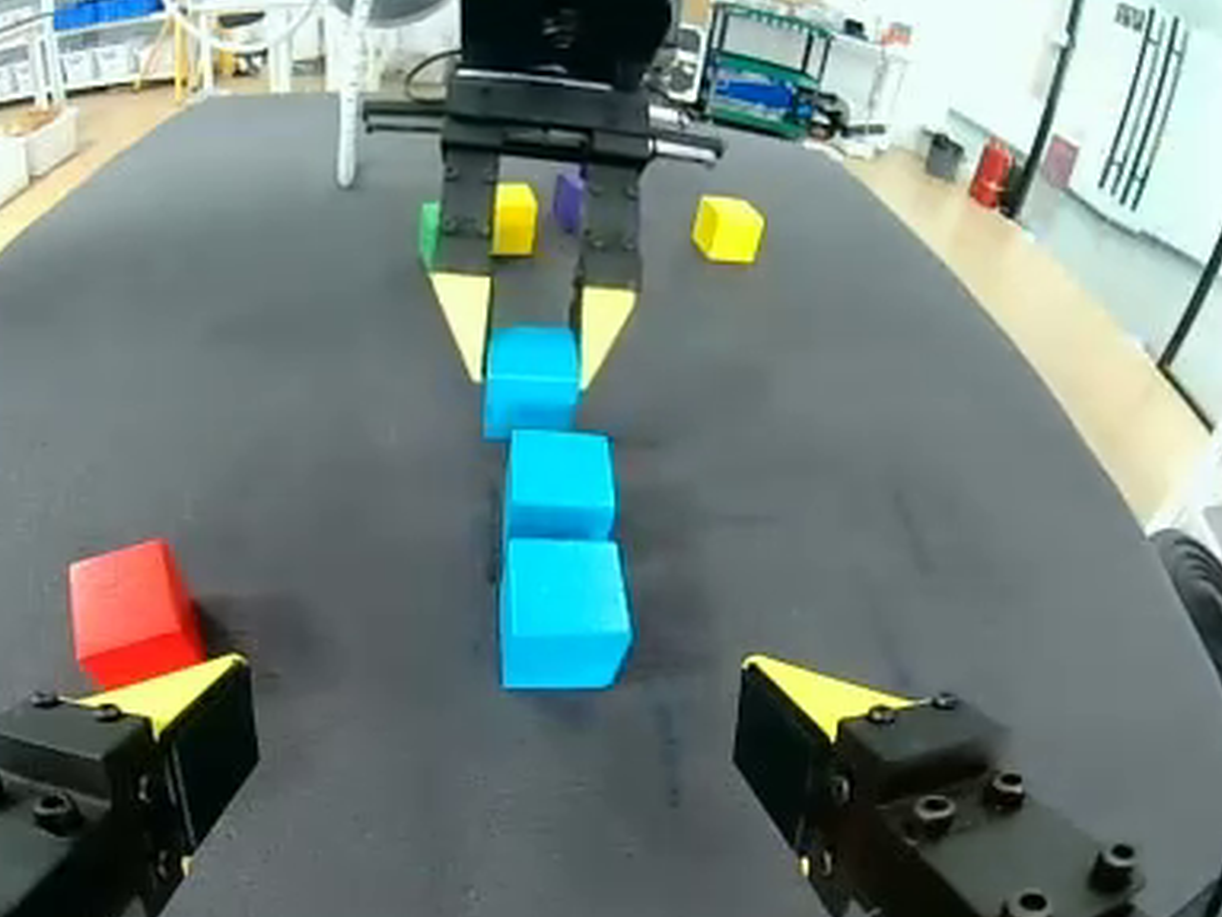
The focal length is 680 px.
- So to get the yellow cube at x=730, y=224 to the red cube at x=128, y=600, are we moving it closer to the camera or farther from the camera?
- Closer
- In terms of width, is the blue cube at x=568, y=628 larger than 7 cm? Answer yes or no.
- No
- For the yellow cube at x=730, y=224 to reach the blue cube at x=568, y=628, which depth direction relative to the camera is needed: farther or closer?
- Closer
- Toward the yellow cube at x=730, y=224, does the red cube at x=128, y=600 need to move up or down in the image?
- Up
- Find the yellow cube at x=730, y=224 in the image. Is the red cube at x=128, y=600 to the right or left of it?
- Left
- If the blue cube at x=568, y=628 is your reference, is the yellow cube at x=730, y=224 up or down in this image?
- Up
